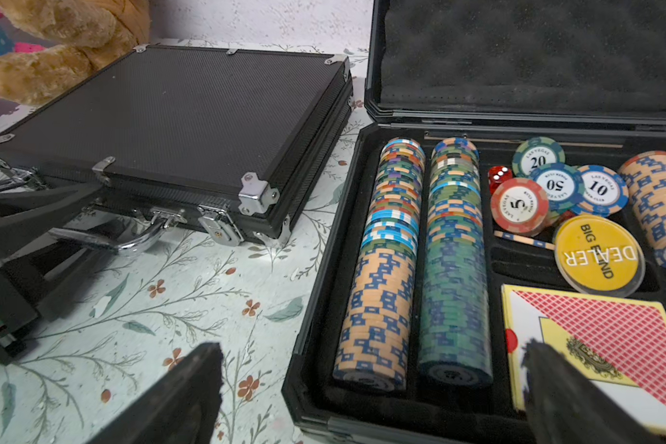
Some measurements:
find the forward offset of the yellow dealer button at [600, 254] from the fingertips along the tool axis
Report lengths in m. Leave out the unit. 0.106
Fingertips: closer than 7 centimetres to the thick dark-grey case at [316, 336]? no
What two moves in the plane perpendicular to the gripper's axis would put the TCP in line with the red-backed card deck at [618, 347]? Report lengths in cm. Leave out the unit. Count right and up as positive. (13.0, -6.6)
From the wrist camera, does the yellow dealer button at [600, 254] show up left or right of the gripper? right
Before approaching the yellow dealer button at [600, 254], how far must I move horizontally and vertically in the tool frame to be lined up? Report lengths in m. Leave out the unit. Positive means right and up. (0.144, -0.046)
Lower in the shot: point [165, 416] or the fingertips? point [165, 416]
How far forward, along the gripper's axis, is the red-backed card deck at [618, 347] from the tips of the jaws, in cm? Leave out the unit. 5.7
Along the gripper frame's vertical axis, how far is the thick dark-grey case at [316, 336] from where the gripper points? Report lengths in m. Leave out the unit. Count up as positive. -0.064
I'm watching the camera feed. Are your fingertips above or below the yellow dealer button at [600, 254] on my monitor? below
